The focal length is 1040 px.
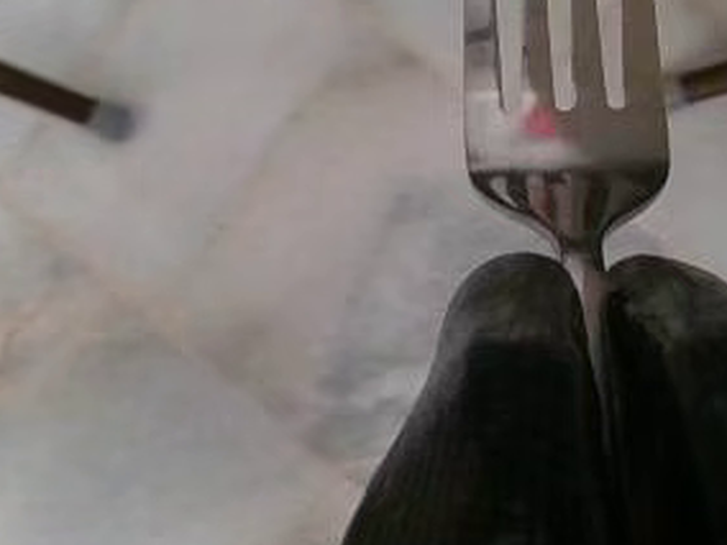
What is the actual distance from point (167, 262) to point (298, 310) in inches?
3.71

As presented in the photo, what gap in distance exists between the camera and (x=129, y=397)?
685 mm

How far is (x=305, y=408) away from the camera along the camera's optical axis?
67.1cm

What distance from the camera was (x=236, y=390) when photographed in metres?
0.68

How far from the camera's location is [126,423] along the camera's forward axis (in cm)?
68.2

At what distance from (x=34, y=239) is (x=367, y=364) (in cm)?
24.1

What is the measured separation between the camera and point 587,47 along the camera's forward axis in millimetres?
115

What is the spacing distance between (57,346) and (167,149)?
150mm

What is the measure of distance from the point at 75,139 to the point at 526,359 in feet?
2.26

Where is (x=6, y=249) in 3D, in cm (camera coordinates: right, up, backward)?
(-23.8, 1.5, -71.3)

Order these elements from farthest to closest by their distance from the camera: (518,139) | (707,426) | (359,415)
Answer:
(359,415) → (518,139) → (707,426)

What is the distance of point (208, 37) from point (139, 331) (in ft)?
0.68

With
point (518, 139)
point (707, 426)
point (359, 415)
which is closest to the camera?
point (707, 426)

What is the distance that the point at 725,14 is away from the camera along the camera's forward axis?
2.262 feet

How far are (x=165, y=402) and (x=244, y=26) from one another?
26.0cm

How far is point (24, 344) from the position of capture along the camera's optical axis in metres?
0.70

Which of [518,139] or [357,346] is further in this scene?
[357,346]

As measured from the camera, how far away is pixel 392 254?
683 millimetres

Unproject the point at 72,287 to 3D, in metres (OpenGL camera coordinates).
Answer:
(-0.192, -0.010, -0.703)

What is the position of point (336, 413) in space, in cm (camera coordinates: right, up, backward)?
(-1.6, -9.0, -66.8)

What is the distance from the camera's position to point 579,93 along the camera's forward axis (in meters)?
0.11

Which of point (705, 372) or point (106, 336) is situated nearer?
point (705, 372)
